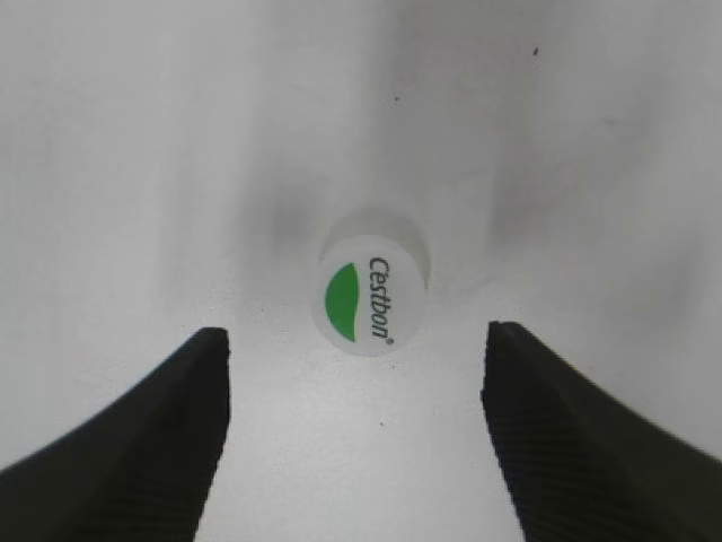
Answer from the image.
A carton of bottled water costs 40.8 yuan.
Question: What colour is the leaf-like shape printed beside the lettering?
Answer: The leaf-like shape is green.

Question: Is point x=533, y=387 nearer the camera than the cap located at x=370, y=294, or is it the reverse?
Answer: point x=533, y=387

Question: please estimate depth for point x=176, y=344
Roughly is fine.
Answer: 6 inches

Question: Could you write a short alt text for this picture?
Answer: A bottle cap with a printed logo sits on a pale surface between two dark gripper fingers.

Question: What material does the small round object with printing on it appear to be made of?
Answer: Plastic

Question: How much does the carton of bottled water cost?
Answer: 40.8 yuan

